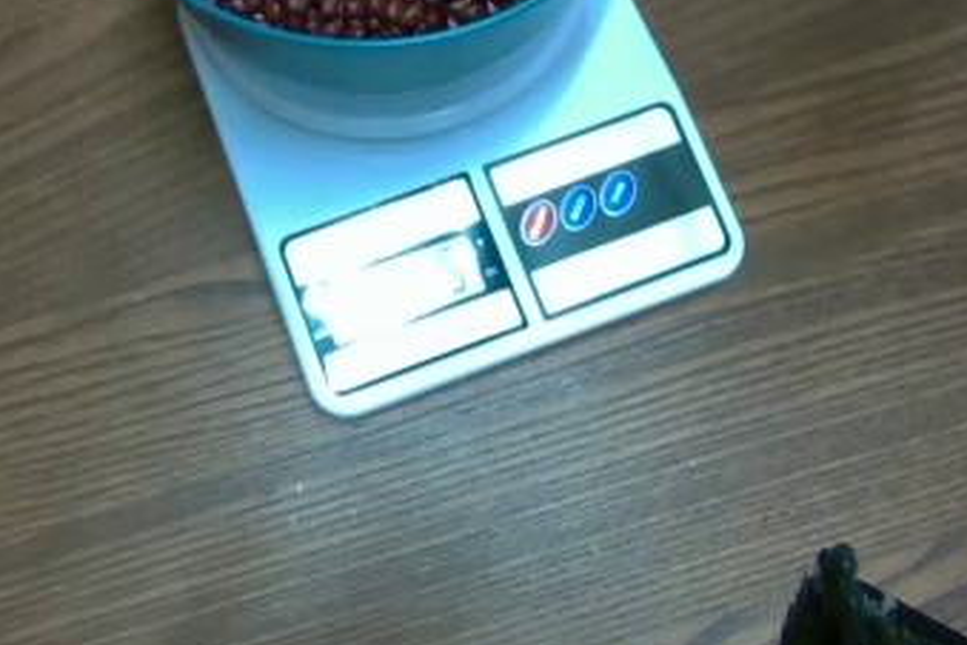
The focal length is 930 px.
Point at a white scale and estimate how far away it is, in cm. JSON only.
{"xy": [486, 215], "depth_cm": 30.9}
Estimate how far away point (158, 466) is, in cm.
31.3
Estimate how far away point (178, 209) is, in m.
0.338
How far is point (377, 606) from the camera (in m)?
0.296
